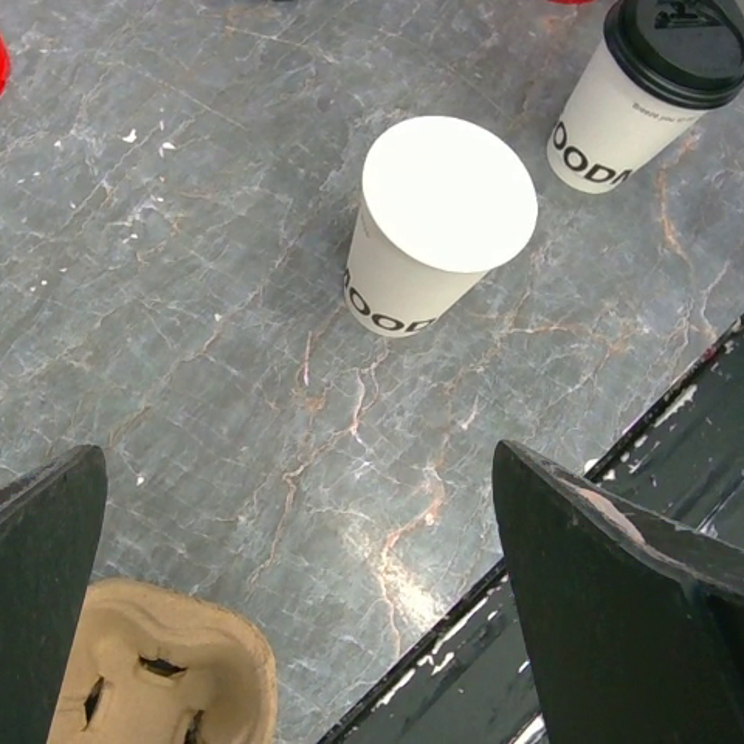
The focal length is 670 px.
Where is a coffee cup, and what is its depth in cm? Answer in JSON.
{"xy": [447, 200], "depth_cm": 32.4}
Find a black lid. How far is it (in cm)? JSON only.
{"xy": [679, 42], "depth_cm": 37.6}
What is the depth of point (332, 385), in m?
0.400
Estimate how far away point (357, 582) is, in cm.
36.1
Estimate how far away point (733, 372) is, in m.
0.446
